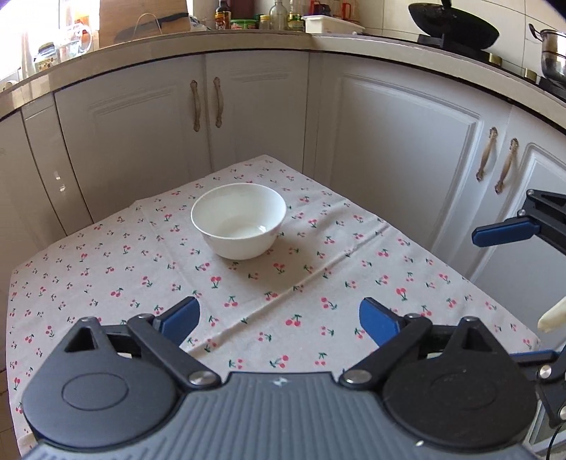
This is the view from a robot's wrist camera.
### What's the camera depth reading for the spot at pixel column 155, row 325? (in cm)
10.1 cm

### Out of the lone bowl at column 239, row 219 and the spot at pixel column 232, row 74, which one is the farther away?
the spot at pixel column 232, row 74

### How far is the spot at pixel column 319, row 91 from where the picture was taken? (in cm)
76.2 cm

